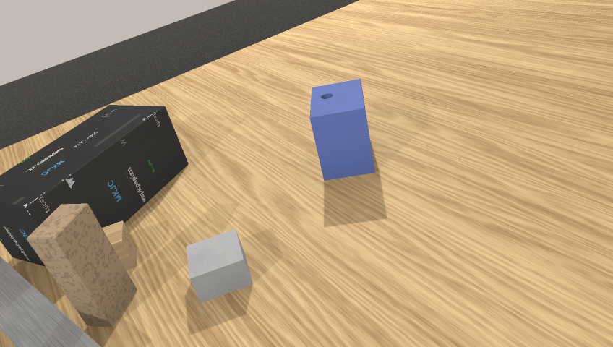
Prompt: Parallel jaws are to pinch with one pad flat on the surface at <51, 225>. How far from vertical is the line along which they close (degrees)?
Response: ~0°

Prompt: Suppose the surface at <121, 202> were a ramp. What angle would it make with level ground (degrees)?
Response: ~90°

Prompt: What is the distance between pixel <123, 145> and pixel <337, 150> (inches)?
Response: ~7.3 inches

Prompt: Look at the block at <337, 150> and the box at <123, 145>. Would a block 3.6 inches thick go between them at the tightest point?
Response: yes

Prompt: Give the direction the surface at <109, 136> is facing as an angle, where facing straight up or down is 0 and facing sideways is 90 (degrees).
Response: ~0°

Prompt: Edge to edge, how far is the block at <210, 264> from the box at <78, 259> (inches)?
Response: ~1.7 inches

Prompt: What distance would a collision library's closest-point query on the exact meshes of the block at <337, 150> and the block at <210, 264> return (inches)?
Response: ~3.9 inches

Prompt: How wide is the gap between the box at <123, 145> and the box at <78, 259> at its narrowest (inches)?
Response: ~2.1 inches

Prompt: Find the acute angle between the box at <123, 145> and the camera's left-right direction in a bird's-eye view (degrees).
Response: ~64°

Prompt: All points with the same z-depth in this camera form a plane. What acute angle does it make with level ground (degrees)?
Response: ~58°

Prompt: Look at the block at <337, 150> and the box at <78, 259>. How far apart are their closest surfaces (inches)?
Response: ~6.8 inches

